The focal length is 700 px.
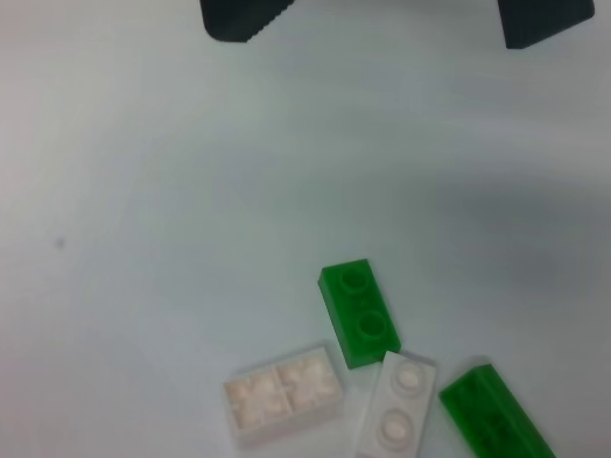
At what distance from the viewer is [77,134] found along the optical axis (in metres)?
0.250

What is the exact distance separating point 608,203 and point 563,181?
17 mm

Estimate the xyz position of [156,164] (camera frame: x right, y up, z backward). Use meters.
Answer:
(-0.052, 0.022, -0.246)

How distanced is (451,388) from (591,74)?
15.1 cm

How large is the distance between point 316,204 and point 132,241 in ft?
0.207

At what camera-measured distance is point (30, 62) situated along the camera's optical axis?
0.265 meters

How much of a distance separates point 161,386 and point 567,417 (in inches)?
4.71

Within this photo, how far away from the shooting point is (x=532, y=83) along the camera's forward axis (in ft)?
0.919

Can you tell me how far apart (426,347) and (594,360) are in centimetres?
5.2

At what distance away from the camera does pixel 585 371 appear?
0.220 m

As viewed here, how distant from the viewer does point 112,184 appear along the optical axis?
0.788 feet

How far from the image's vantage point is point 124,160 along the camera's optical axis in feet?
0.806

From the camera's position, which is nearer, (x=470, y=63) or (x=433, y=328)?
(x=433, y=328)

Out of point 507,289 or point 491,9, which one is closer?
point 507,289

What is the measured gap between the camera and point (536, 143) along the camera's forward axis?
26.5 cm

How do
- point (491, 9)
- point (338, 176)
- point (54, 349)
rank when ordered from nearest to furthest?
point (54, 349) < point (338, 176) < point (491, 9)

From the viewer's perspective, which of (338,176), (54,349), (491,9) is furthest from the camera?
(491,9)

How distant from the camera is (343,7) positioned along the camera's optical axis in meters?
0.294

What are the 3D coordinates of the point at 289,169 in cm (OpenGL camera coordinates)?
(-0.6, 2.1, -24.9)

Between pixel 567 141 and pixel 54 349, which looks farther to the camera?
pixel 567 141

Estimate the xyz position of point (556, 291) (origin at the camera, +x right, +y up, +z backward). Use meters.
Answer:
(0.082, -0.021, -0.233)

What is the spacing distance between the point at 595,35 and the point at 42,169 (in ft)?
0.737

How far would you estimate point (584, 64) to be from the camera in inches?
11.33
